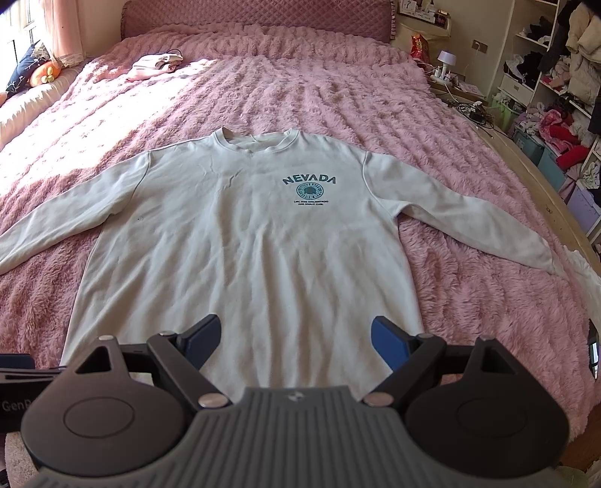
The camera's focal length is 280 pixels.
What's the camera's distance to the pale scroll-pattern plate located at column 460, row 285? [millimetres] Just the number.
not in this picture
Can you tell how far pixel column 141, row 164 is from the camera? [millimetres] Just the number.
524
Is a small folded pink-white garment in the frame? Yes or no?
yes
At which pixel can you see the fluffy pink bedspread, and how far away, in millimetres?
column 338, row 86, 954 mm
